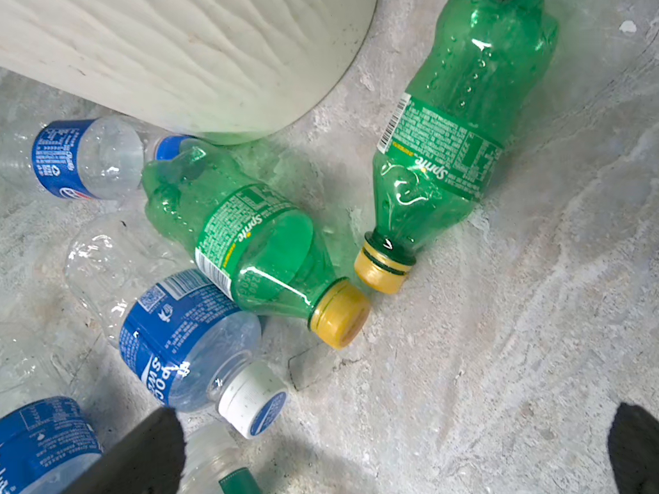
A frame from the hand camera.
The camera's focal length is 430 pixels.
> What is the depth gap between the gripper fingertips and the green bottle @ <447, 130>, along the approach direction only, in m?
Still 0.132 m.
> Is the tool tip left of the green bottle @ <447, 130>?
Yes.
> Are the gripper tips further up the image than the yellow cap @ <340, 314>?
No.
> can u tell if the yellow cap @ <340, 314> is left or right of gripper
The yellow cap @ <340, 314>? left.
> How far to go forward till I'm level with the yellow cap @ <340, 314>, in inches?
About 4.1 in.
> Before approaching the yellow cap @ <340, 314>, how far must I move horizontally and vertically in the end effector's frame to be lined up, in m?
It's 0.024 m to the left and 0.065 m down.
